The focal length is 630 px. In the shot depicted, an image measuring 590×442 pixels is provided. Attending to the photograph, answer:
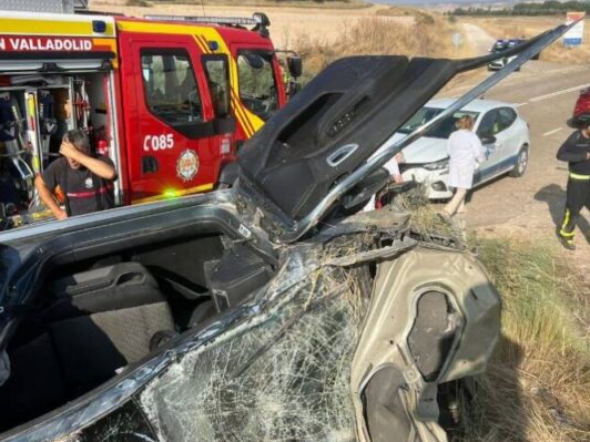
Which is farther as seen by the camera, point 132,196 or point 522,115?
point 522,115

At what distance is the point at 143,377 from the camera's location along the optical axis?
1.71m

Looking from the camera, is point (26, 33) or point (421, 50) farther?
point (421, 50)

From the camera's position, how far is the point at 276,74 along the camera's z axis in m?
8.47

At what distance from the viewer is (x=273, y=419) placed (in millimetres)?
2017

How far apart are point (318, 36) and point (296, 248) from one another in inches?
1116

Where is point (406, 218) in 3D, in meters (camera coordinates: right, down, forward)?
(0.44, -0.01, 2.49)

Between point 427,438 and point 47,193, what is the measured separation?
425cm

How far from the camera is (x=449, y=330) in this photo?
226 cm

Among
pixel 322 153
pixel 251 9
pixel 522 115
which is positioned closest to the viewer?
pixel 322 153

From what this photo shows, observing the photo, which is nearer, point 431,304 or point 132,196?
point 431,304

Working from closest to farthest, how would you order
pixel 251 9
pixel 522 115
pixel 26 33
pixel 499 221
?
pixel 26 33, pixel 499 221, pixel 522 115, pixel 251 9

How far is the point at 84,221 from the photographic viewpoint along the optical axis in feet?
9.40

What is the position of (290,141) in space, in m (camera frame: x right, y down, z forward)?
(-0.02, -0.32, 2.57)

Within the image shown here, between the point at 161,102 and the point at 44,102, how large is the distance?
1237 mm

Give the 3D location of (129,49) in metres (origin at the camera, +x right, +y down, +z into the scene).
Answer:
(-1.78, -1.84, 6.83)

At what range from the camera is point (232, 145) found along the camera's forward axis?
7.89 metres

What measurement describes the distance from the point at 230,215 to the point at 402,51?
28.1m

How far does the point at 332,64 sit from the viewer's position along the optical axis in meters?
2.68

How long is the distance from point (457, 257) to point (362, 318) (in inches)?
16.7

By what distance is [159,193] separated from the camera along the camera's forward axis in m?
7.19

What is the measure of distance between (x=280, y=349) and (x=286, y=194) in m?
0.65

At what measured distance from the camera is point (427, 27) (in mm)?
38147
